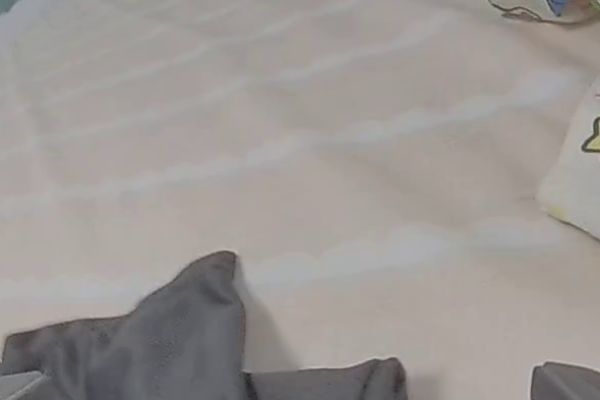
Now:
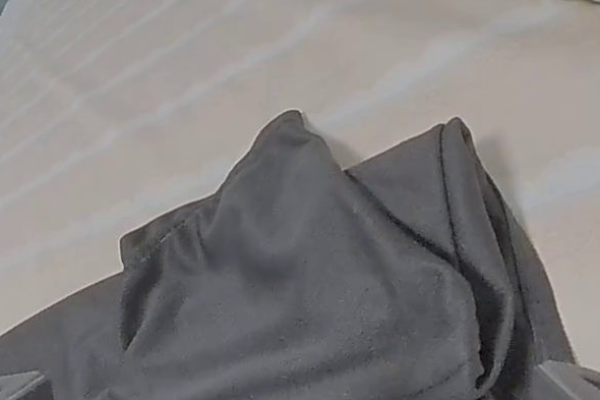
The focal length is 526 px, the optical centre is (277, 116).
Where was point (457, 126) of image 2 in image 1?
[391, 369]
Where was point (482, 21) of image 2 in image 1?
[466, 221]
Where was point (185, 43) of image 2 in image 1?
[154, 120]
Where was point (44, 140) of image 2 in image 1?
out of view
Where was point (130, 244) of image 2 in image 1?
[13, 346]
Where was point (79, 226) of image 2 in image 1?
out of view
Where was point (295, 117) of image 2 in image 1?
[229, 263]
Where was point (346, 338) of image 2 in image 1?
out of view
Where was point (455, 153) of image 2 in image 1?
out of view
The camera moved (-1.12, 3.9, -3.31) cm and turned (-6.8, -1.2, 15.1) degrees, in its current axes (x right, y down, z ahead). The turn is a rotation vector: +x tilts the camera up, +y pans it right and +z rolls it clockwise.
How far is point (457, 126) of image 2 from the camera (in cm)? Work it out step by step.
Same point in image 1: (391, 369)
Lens distortion: too large to triangulate
Depth ≈ 17.3 cm
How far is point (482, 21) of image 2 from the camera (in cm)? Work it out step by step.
Same point in image 1: (466, 221)
Lens distortion: too large to triangulate
Depth ≈ 22.5 cm
